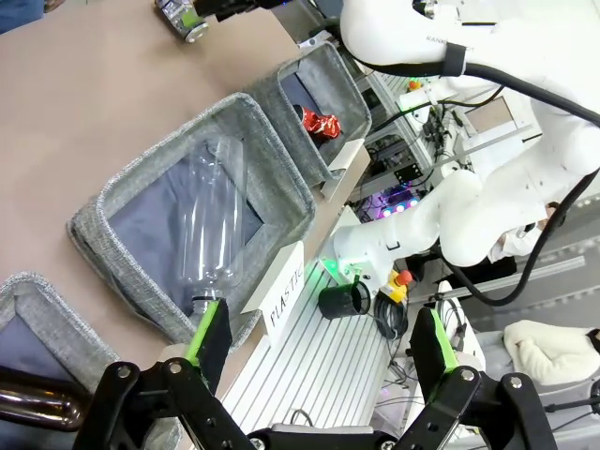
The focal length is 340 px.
Relative to the camera, the spot at (478, 350) sits at a depth of 1.272 m.
Of the spot at (170, 99) and the spot at (50, 247), the lower depth value goes to the spot at (50, 247).
The segment joining the spot at (170, 99) and the spot at (39, 329) has a length of 0.380 m.
